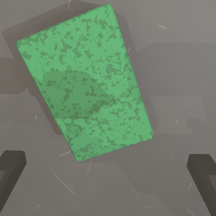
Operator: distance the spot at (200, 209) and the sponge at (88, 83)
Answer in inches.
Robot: 8.5 in
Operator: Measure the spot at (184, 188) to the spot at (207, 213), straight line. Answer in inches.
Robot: 2.0 in
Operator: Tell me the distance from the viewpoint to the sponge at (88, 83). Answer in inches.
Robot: 5.6 in
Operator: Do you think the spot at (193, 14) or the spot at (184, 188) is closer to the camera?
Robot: the spot at (193, 14)
